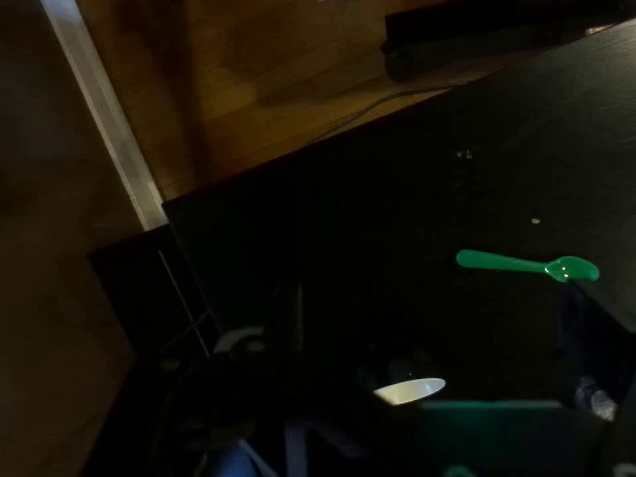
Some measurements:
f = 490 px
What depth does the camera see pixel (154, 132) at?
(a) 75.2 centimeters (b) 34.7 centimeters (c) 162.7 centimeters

c

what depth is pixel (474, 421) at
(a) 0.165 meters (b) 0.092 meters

b

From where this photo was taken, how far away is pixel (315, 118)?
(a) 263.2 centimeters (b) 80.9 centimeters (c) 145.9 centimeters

c

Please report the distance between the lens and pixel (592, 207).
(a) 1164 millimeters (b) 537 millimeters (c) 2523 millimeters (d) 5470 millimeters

b

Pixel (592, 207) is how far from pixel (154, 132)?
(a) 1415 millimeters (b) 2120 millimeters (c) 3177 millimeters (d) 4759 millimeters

a

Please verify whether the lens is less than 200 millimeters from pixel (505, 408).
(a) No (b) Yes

b

